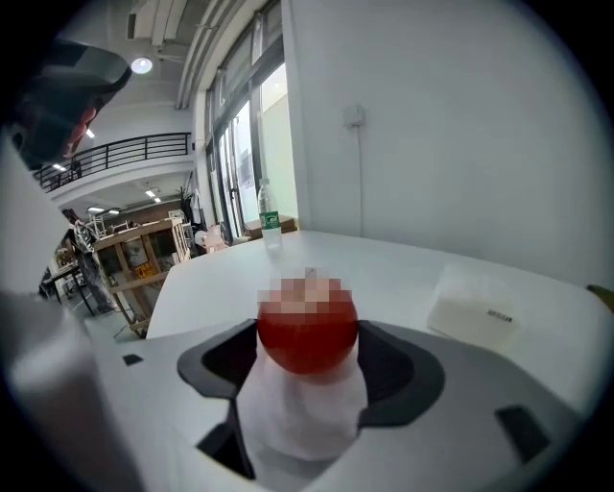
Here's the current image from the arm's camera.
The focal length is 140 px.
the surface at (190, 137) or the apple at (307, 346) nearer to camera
The apple at (307, 346)
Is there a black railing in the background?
Yes, on the upper level
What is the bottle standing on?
A white table
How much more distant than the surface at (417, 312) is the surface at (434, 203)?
215 mm
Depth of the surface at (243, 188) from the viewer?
1910 mm
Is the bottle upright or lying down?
Upright
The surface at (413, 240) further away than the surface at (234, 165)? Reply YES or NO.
NO
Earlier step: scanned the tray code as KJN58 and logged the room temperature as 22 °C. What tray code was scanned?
The scanned tray code was KJN58.
